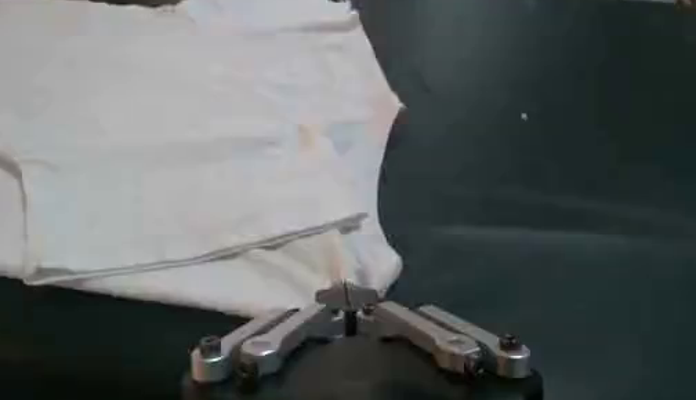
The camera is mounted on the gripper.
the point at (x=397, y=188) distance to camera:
30.7 cm
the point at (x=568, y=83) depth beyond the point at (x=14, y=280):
19.4 cm
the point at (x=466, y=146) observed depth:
34.5 cm
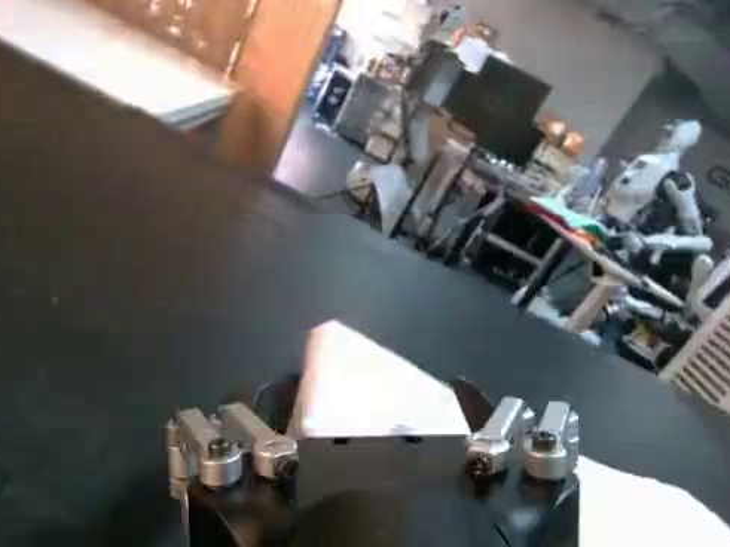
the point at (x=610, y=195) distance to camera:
305.0 cm
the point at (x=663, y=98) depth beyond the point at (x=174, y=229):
581.6 cm
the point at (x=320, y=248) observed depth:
48.0 cm
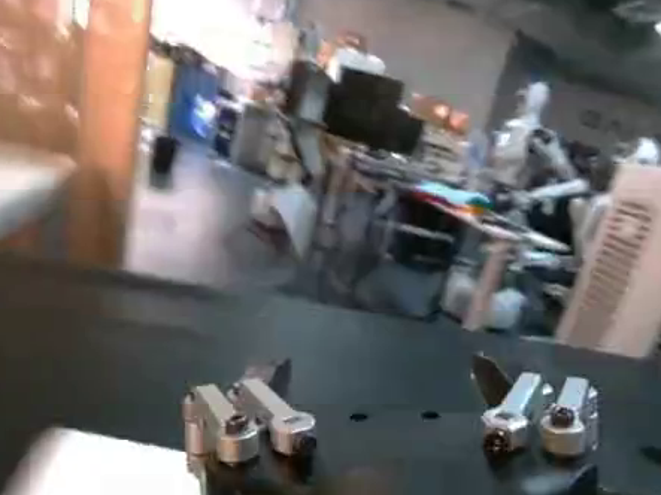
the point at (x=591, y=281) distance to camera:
162.2 cm
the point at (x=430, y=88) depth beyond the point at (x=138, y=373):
612.7 cm
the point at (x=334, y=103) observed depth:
243.6 cm
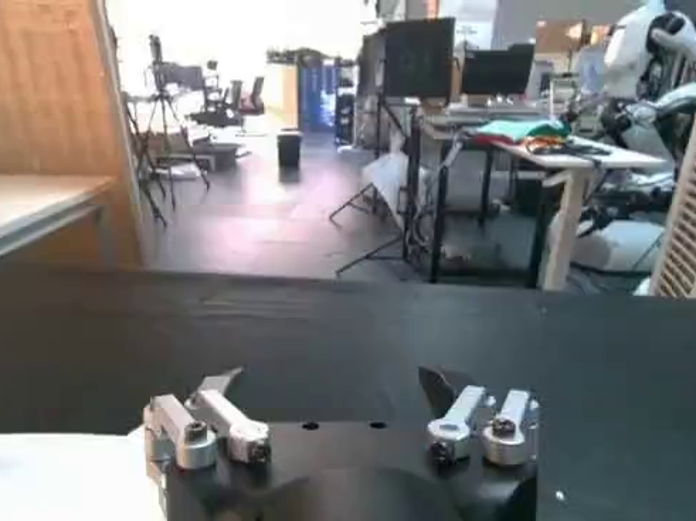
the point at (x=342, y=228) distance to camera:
352.6 cm
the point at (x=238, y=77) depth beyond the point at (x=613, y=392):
563.8 cm
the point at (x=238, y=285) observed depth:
61.2 cm
